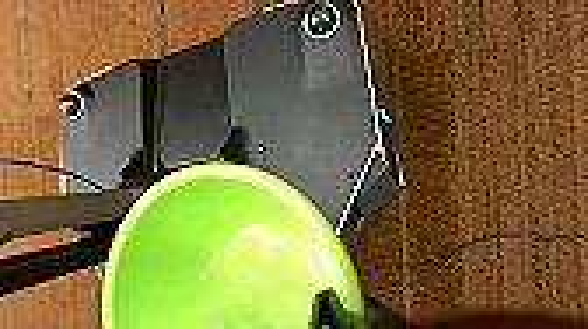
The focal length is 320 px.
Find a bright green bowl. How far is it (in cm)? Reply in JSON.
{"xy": [229, 253], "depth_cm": 16.9}
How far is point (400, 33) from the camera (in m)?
0.702
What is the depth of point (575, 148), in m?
0.606
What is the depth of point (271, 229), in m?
0.170
